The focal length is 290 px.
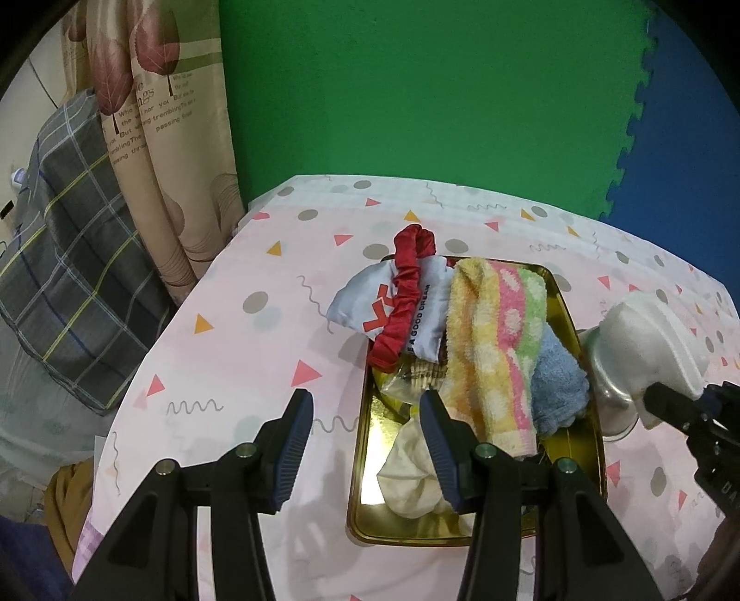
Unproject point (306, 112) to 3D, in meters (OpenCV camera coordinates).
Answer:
(-0.111, -0.390, 0.424)

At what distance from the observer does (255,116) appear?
443 millimetres

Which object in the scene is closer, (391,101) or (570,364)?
(570,364)

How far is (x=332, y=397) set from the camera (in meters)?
0.23

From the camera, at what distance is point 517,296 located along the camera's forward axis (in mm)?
157

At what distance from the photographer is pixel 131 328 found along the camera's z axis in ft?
1.58

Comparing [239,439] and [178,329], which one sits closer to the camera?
[239,439]

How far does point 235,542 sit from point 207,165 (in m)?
0.52

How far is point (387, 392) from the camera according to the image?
0.18m

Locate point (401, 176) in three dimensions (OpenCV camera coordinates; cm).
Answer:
(6.6, -26.4, 47.6)

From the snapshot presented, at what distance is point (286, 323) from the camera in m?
0.28

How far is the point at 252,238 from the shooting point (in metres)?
0.38

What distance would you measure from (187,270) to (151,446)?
32.4 cm

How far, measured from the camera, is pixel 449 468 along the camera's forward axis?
0.245 feet

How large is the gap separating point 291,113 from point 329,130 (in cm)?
8.8

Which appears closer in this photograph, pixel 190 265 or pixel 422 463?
pixel 422 463

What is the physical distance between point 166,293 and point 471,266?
742mm

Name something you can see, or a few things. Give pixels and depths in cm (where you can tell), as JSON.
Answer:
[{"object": "cream rag", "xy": [412, 476], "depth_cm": 15.7}, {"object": "bowl", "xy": [611, 402]}]
